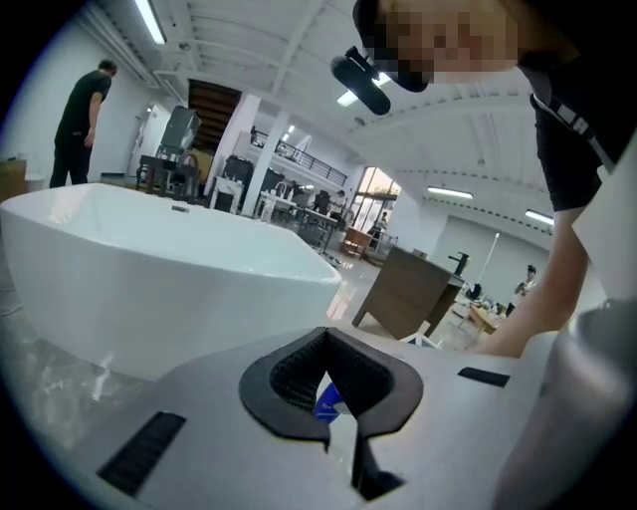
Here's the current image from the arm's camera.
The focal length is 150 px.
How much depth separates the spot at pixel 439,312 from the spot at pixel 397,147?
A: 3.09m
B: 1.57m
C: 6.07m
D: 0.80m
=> B
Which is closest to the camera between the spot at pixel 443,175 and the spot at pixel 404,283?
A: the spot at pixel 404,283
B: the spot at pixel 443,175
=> A
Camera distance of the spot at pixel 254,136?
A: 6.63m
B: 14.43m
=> A
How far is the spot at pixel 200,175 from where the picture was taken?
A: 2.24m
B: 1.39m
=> A
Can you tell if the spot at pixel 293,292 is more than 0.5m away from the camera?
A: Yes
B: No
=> B
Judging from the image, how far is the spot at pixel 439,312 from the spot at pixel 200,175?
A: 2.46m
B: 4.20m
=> B
